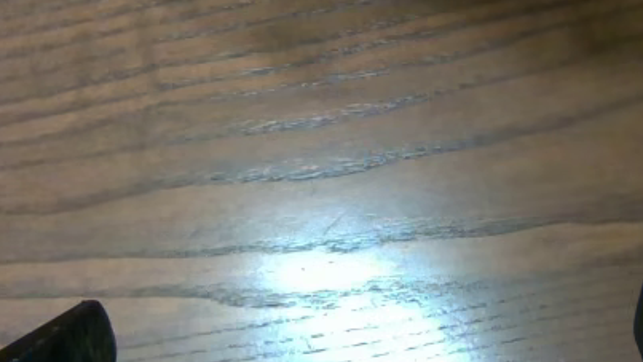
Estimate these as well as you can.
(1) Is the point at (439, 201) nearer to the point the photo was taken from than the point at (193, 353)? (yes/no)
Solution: Yes.
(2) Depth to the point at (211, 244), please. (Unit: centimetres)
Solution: 17.9 cm.
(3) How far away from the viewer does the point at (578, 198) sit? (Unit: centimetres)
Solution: 15.6 cm.
